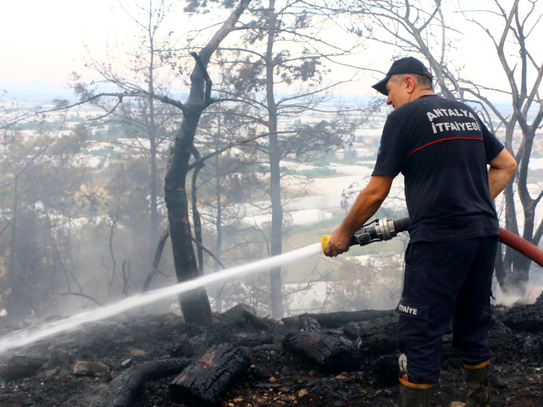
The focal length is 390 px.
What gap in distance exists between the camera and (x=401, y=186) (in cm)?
2069

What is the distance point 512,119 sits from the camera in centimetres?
683

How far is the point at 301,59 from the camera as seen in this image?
42.2 feet

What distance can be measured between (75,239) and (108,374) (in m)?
18.4

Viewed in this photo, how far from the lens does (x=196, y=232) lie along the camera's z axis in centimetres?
655

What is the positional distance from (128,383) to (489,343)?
2604mm

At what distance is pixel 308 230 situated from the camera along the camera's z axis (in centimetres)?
2486

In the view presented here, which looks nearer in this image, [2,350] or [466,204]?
[466,204]

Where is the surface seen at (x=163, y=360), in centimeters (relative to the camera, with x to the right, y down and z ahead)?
(-96, 141, 354)

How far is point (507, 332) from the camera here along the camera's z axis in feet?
11.6

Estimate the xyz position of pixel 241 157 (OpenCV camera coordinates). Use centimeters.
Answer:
(-129, -203, 1736)

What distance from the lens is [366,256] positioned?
26.3 meters

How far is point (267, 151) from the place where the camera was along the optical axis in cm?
1662

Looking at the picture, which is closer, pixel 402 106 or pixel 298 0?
pixel 402 106

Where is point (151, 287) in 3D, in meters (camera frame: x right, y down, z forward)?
(-6.07, 4.30, 20.15)

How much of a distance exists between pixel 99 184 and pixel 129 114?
4550mm

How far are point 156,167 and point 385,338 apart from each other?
51.9 ft

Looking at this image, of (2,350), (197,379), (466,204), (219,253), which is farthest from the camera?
(219,253)

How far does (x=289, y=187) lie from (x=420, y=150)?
1832 cm

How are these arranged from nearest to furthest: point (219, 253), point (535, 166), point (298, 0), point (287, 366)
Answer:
point (287, 366) → point (298, 0) → point (219, 253) → point (535, 166)

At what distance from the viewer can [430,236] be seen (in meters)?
2.08

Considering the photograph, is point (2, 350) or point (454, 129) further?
point (2, 350)

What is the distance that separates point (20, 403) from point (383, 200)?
10.7 ft
